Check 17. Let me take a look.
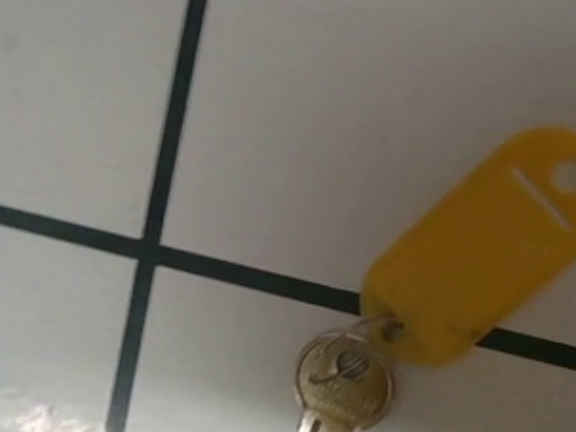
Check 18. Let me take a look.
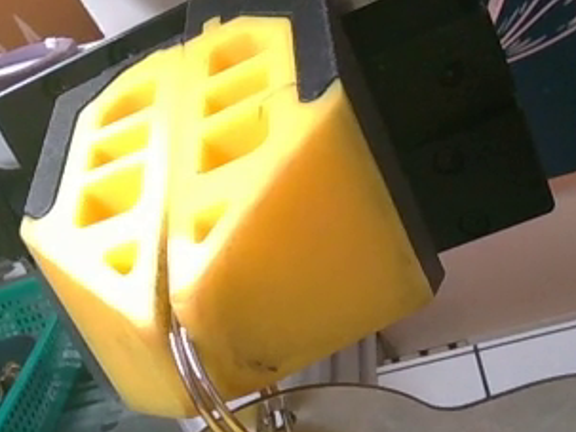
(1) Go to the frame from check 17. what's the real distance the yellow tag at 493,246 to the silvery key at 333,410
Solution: 4.0 centimeters
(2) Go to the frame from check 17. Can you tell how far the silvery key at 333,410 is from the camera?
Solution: 13.3 centimeters
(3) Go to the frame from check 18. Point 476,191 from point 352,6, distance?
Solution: 4.5 centimeters
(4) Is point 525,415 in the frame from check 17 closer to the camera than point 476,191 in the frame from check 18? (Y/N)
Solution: Y
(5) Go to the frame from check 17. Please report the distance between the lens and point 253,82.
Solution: 13.4 centimeters
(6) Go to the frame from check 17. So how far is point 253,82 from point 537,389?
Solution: 7.2 centimeters
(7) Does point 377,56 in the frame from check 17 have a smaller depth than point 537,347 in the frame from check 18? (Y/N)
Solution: Y
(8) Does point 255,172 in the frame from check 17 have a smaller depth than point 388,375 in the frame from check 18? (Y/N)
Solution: Y
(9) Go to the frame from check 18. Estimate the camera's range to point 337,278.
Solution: 9.6 centimeters
